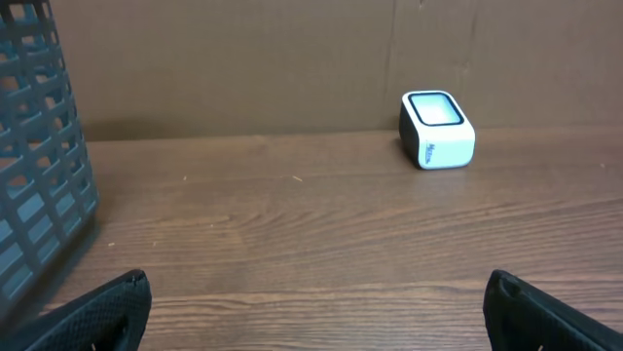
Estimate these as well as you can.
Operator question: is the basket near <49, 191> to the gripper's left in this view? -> Yep
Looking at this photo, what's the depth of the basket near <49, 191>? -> 28.6 cm
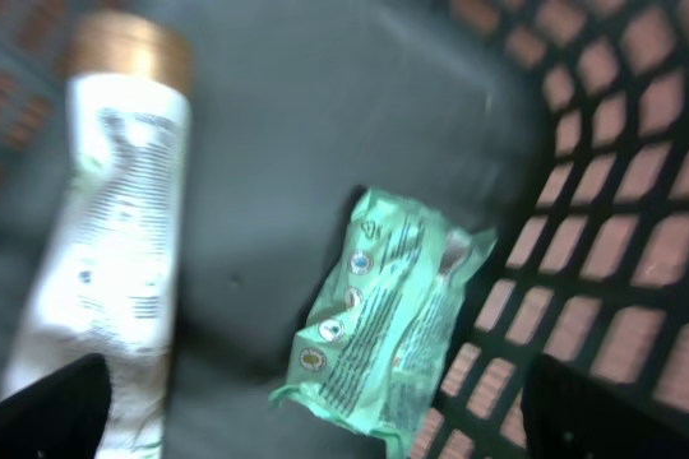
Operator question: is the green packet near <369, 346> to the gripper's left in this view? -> Nope
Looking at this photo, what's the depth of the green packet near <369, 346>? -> 18.6 cm
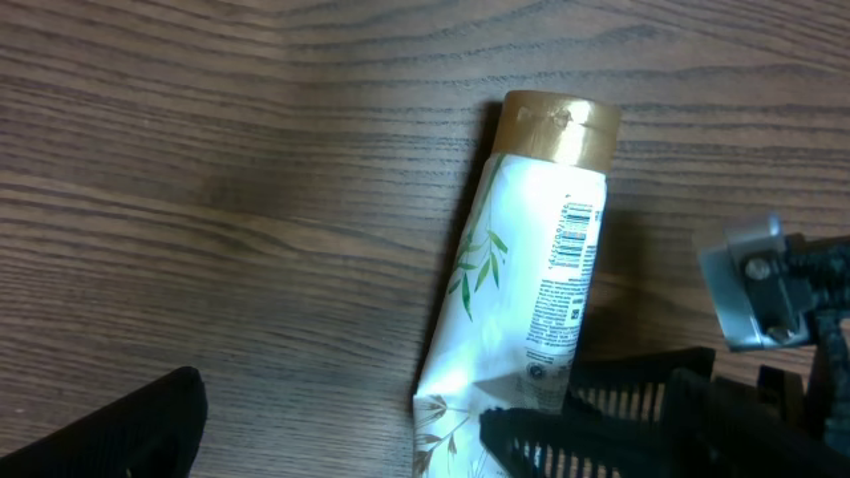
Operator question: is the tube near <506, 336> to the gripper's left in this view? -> Nope
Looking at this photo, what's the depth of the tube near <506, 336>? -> 18.2 cm
